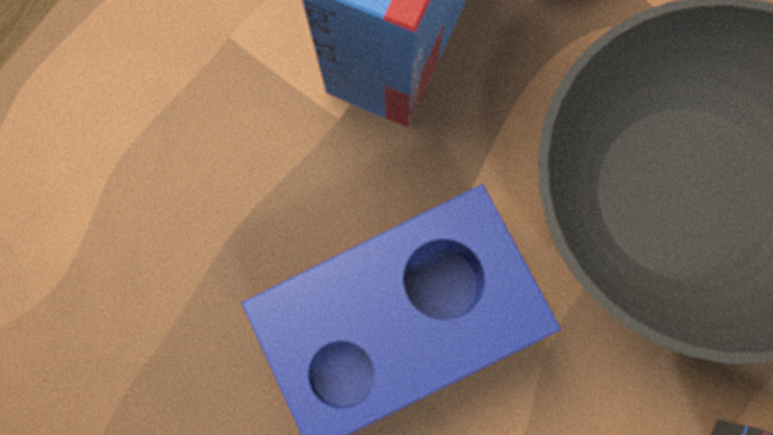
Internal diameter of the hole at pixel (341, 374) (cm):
2.0
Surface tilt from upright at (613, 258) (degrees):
51
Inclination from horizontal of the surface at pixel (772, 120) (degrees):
41
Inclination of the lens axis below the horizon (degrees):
81
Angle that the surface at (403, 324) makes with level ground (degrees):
0
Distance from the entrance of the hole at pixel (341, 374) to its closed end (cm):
1.3
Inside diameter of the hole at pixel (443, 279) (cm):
2.5
